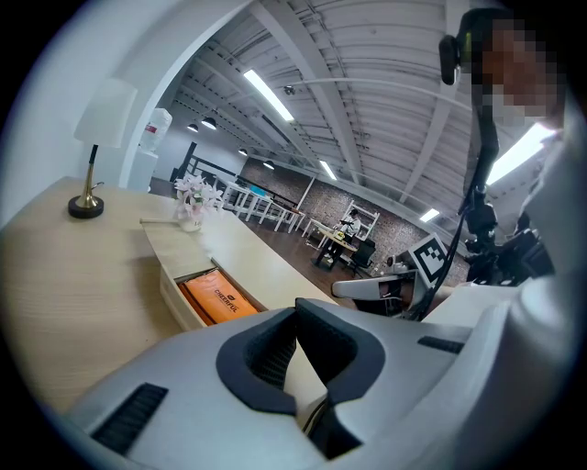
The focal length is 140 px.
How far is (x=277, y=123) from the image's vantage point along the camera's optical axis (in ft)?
9.608

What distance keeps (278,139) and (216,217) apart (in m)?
4.429

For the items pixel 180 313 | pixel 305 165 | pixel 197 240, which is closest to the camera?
pixel 180 313

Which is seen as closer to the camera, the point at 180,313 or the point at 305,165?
the point at 180,313

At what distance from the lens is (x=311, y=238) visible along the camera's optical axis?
4741 millimetres

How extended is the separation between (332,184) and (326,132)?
200.7 centimetres

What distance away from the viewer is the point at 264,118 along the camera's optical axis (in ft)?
10.178

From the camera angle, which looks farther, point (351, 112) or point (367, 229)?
point (367, 229)

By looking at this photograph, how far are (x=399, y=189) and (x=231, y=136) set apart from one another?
19.427ft

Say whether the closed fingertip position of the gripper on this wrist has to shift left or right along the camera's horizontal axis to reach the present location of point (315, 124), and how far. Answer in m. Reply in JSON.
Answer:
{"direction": "right", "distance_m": 0.461}

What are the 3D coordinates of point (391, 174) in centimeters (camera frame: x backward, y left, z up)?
(-306.3, -253.9, 156.1)

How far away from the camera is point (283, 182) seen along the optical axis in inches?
189.33

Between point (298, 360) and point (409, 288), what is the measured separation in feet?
0.913

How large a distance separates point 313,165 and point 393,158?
8.973ft

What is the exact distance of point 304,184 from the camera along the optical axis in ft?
15.692

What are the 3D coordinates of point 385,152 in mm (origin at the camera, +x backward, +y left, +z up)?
(-2430, -1963, 1758)

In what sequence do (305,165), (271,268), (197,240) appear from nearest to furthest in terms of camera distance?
(197,240) < (271,268) < (305,165)

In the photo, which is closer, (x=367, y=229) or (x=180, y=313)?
(x=180, y=313)

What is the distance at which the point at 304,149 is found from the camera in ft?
12.874

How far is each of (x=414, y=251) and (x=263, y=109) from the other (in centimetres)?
385.8

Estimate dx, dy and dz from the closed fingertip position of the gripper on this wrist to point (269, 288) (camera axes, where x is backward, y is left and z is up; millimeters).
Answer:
(-309, 90, -121)

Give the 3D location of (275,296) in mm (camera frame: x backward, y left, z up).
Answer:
(-396, 59, -192)

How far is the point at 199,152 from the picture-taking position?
393.2cm

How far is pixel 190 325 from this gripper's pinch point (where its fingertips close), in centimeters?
19.2

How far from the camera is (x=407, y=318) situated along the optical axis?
151 mm

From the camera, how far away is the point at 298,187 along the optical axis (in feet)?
15.762

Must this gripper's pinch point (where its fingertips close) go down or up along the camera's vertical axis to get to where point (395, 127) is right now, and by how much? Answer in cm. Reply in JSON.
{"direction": "up", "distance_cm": 183.3}
